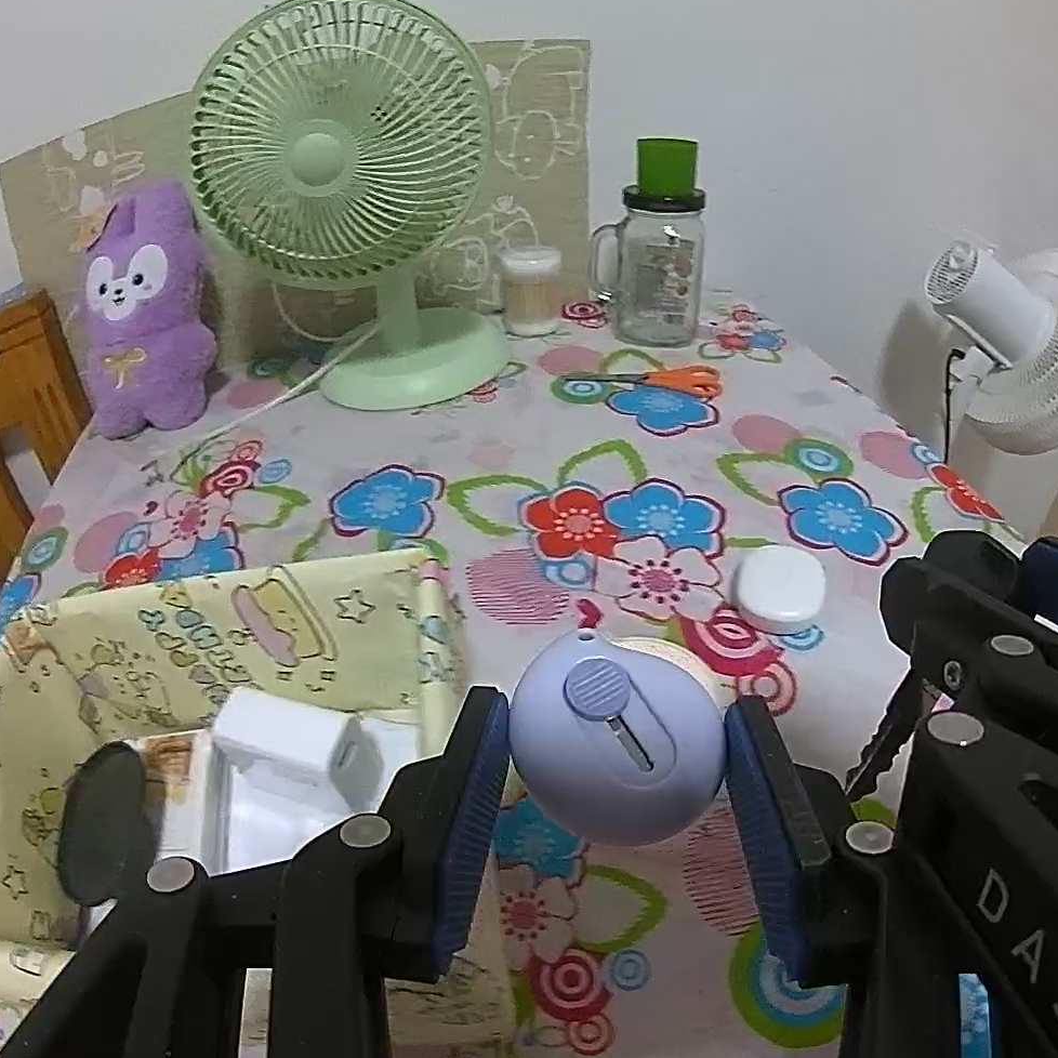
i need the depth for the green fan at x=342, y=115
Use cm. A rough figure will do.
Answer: 32 cm
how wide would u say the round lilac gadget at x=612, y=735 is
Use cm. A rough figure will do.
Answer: 4 cm
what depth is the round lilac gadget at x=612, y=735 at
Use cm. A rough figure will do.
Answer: 11 cm
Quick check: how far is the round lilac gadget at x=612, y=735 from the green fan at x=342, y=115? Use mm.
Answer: 396 mm
